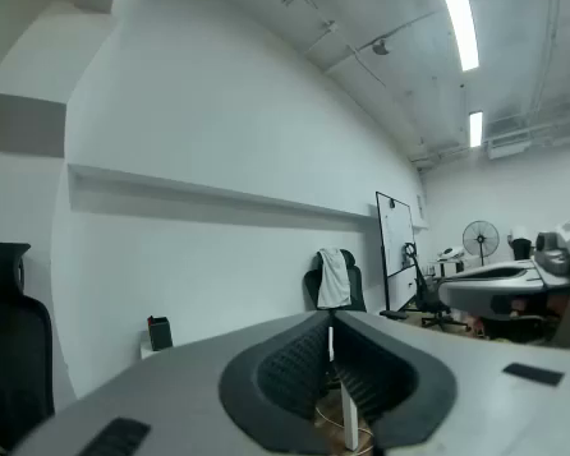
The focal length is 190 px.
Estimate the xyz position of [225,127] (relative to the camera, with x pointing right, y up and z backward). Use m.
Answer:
(-0.359, 0.569, -1.032)

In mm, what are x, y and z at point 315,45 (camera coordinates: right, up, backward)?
(211, 1841, -1456)

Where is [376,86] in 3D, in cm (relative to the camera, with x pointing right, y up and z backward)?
(114.7, 191.6, -198.7)

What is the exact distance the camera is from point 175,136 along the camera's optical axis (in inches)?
33.69

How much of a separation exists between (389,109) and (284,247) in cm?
274.8

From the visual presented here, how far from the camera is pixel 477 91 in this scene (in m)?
1.561

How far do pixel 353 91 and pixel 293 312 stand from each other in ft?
8.997

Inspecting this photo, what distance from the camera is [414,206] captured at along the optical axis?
328.8 cm

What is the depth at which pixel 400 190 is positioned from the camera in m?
2.834

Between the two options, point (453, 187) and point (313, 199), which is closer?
point (313, 199)

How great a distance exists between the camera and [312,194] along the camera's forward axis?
141.9cm

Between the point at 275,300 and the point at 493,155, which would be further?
the point at 493,155

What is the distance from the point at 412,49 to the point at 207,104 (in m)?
2.249

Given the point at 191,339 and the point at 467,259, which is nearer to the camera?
the point at 191,339

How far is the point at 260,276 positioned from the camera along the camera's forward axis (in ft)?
4.113

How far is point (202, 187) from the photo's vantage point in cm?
96.3

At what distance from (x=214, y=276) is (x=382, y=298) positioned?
83.74 inches

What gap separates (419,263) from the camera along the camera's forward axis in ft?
10.533

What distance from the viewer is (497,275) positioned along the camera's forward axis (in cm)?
13.1

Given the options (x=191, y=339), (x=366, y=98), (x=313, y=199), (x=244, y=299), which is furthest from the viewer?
(x=366, y=98)

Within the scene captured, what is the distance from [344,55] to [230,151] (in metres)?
1.790

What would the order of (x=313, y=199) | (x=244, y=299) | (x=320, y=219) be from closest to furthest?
1. (x=244, y=299)
2. (x=313, y=199)
3. (x=320, y=219)

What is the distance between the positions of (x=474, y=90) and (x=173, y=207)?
3885mm
